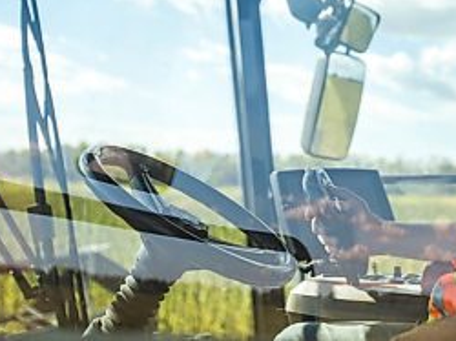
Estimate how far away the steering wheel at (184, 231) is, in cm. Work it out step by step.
Edges: (78, 161), (296, 270)
Actual size ≈ 36.2 cm
Apparent size = sqrt((296 - 78)^2 + (270 - 161)^2) = 244 px
Focal length ≈ 1240 px
Distance = focal length * actual size / apparent size = 1240 * 36.2 / 244 = 184.0 cm
